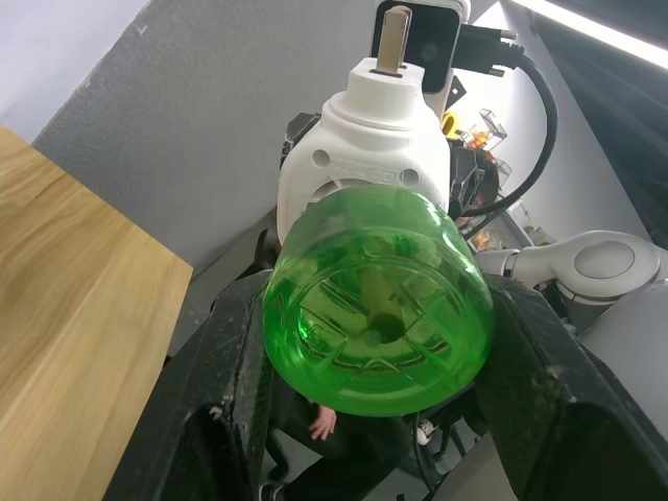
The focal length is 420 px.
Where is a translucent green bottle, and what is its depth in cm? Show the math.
Pixel: (377, 305)
Edge pixels: (263, 300), (491, 300)
Apparent size = 491 - 263 = 228 px
Actual size ≈ 4.2 cm
Distance from the camera = focal length · actual size / apparent size = 420 · 4.2 / 228 = 7.7 cm
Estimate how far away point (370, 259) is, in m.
0.074
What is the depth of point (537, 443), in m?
0.063
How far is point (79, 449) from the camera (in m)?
0.304
